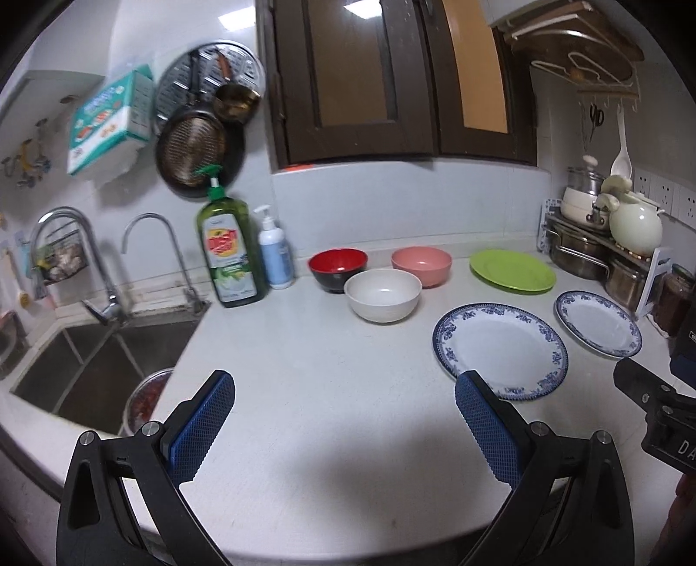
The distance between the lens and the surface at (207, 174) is 45.8 cm.
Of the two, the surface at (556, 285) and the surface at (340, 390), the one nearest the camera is the surface at (340, 390).
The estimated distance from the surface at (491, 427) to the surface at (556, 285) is 60.1 cm.
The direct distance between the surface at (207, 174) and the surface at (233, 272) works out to 21.6 cm.
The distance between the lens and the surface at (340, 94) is 49.6 cm.
